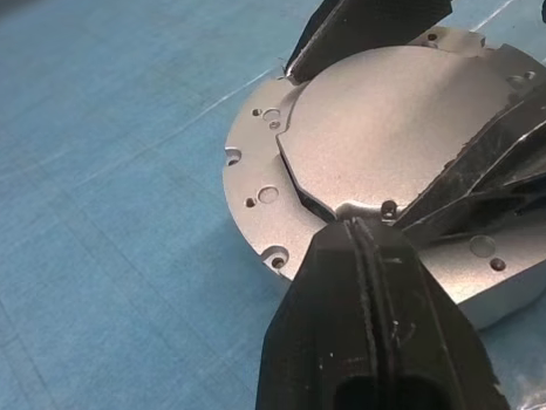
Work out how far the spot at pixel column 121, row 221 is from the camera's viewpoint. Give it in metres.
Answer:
Approx. 0.184 m
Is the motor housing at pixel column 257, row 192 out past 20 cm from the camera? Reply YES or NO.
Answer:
NO
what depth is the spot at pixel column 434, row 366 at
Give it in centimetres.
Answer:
Approx. 5.8 cm
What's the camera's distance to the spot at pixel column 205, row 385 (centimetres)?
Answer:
Approx. 13.0 cm
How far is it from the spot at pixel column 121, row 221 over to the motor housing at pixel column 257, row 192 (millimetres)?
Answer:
Approx. 85 mm
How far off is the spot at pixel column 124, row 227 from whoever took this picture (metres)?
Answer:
Approx. 0.181 m
